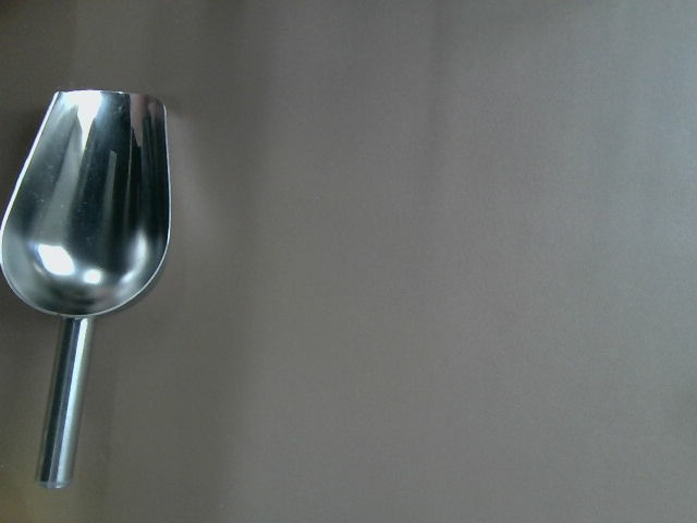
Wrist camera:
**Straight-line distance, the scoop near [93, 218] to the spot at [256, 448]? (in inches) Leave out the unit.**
7.2

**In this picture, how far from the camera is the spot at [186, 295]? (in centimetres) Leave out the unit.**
33.6

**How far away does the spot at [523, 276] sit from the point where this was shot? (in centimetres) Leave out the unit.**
34.3

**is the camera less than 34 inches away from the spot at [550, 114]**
Yep

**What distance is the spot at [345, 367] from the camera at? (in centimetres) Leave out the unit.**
34.0

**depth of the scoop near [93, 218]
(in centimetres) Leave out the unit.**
31.3

